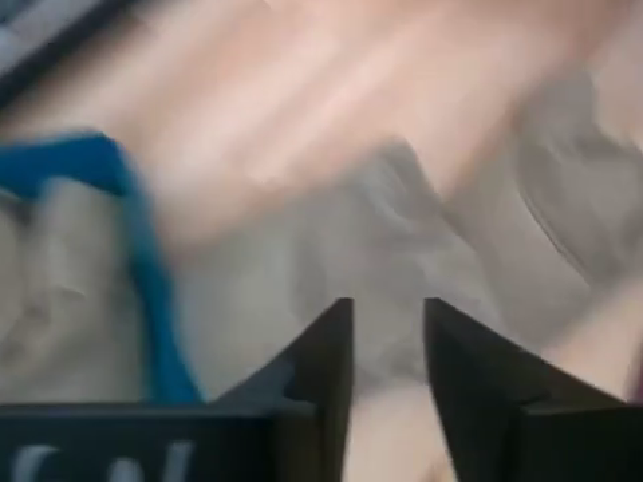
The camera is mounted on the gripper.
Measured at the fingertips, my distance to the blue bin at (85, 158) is twenty-three centimetres.
